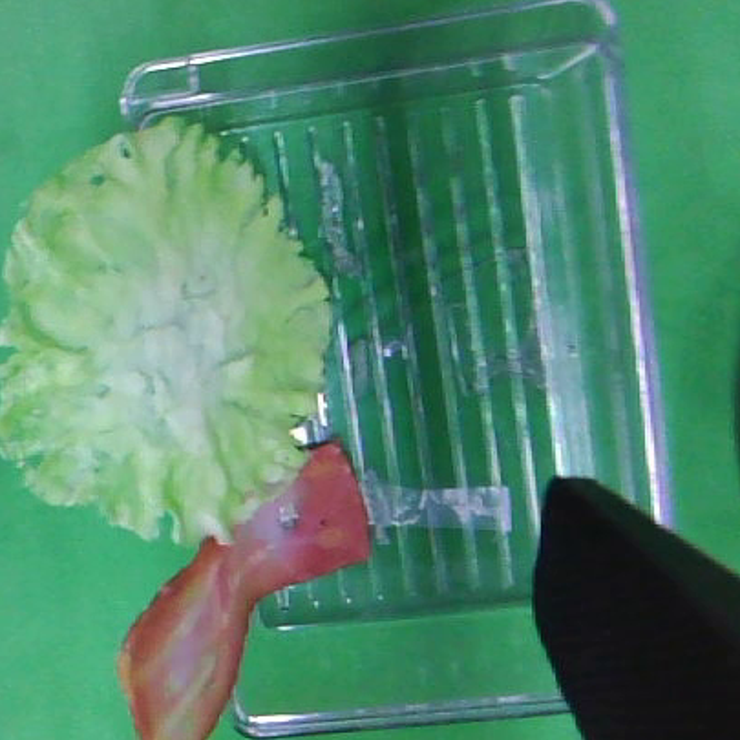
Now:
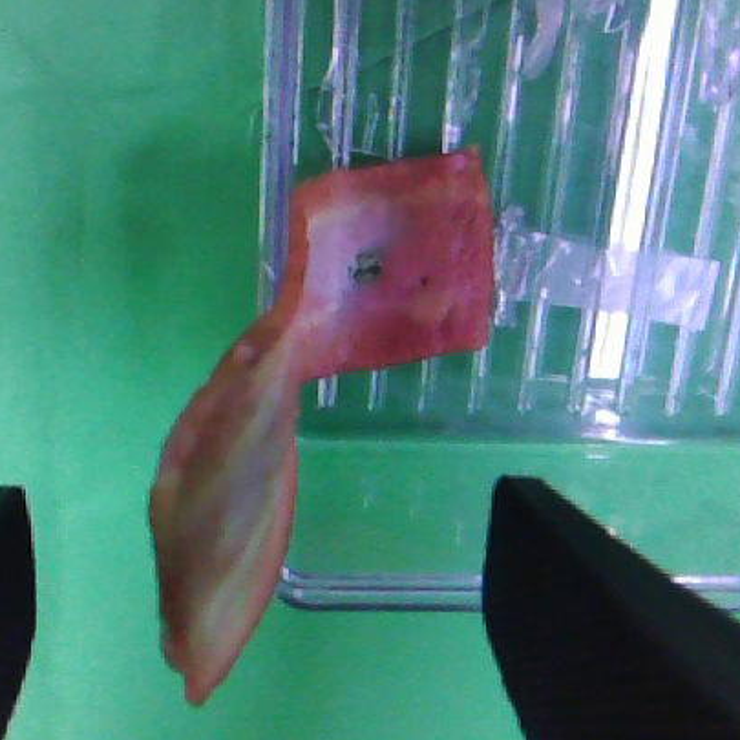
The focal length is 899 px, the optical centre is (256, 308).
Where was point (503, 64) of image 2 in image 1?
[342, 392]
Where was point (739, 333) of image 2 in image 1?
[535, 529]
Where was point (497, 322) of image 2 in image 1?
[377, 542]
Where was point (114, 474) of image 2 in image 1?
hidden
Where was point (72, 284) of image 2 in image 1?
[118, 550]
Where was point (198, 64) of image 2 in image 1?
hidden
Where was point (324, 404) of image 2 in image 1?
[282, 606]
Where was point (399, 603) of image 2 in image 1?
[310, 729]
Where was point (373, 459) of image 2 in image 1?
[321, 640]
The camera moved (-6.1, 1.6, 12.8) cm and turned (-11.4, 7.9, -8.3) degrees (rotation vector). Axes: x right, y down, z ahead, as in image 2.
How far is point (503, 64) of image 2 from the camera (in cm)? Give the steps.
Match in image 1: (342, 392)
Lens distortion: small
With the camera's turn undone = (342, 392) rotated by (11.4, -7.9, 8.3) degrees = (218, 215)
Disparity in x = 218 - 503 = -285 px
Pixels from centre = 218 - 256 = -38 px
Depth = (focal length × move right - pixels from centre × move ahead) / disparity = (899 × (-6.1) - (-38) × 12.8) / (-285) = (-5483.9 - (-486.4)) / (-285) = -4997.5 / (-285) = 17.5 cm
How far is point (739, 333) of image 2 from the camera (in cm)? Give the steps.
Match in image 1: (535, 529)
Lens distortion: small
With the camera's turn undone = (535, 529) rotated by (11.4, -7.9, 8.3) degrees = (378, 369)
Disparity in x = 378 - 739 = -361 px
Pixels from centre = 378 - 256 = 122 px
Depth = (focal length × move right - pixels from centre × move ahead) / disparity = (899 × (-6.1) - 122 × 12.8) / (-361) = (-5483.9 - 1561.6) / (-361) = -7045.5 / (-361) = 19.5 cm
